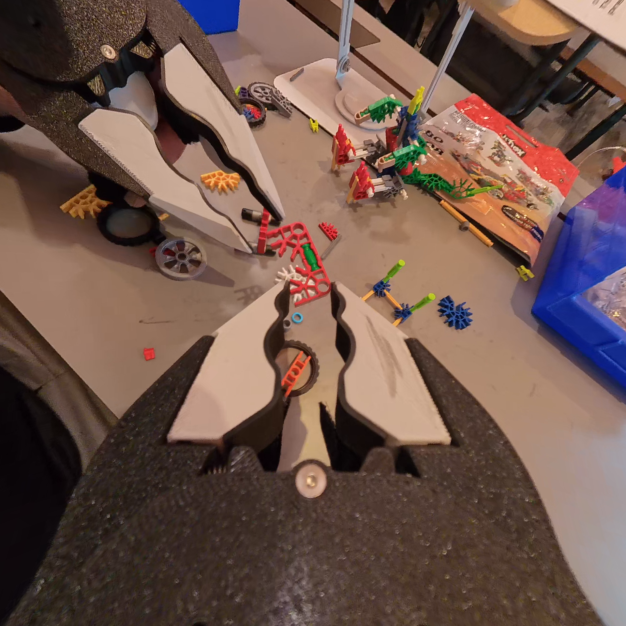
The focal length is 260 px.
Query: Find the distance between the spot at pixel (146, 129) and the camera. Round it.
Result: 14 centimetres
Query: Find the distance between the spot at pixel (531, 36) and the camera. Round it.
Result: 22 centimetres
Query: Find the distance between the spot at pixel (620, 441) and the camera. Round it.
Result: 27 centimetres
